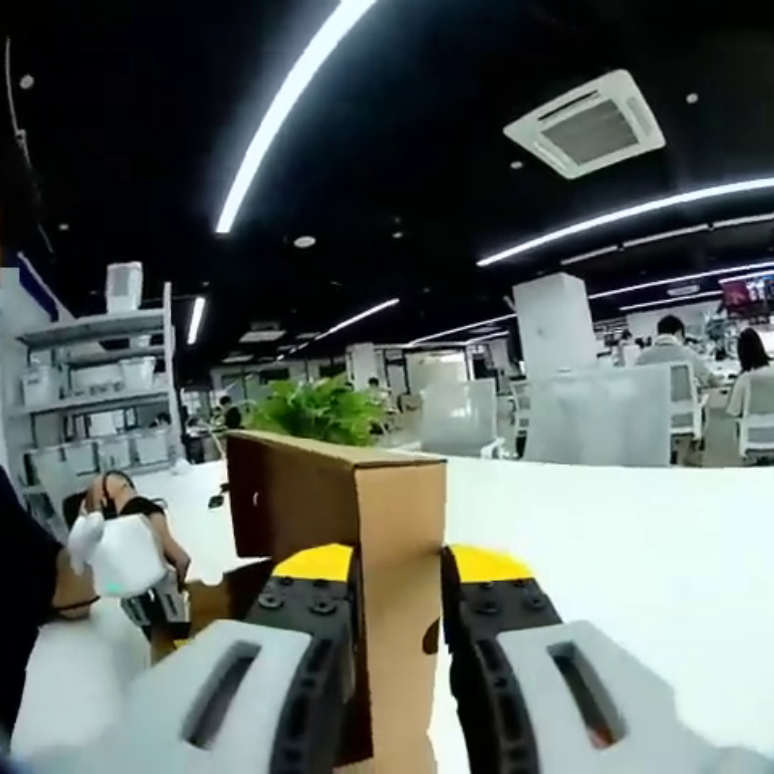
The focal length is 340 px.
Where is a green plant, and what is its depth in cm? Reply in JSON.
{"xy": [324, 410], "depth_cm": 77.7}
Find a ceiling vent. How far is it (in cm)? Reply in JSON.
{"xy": [582, 145], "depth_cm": 162.7}
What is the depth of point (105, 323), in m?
1.734
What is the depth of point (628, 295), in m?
4.239
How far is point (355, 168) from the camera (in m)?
2.184
